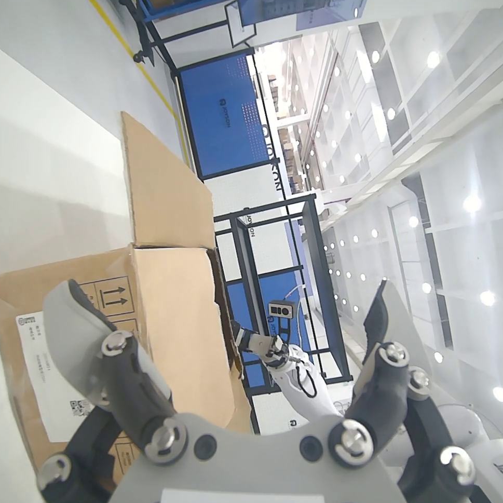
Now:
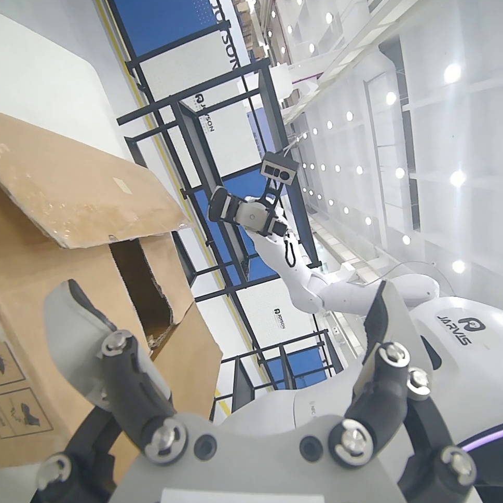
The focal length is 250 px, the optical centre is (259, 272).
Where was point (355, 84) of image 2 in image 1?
[380, 208]
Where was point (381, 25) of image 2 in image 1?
[403, 164]
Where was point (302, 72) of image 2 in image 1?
[333, 196]
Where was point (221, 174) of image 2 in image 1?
[259, 272]
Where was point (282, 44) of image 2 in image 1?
[317, 175]
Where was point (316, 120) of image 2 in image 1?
[344, 234]
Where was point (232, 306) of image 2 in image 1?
[245, 407]
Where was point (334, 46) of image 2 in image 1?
[361, 179]
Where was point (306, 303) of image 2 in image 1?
hidden
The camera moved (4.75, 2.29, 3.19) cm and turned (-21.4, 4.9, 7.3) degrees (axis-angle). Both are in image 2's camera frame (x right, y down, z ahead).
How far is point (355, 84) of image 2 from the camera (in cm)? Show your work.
Match in image 1: (380, 208)
Lens distortion: too large to triangulate
Depth by eye ≈ 458.6 cm
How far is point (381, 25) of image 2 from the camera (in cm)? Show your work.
Match in image 1: (403, 164)
Lens distortion: too large to triangulate
Depth by eye ≈ 347.9 cm
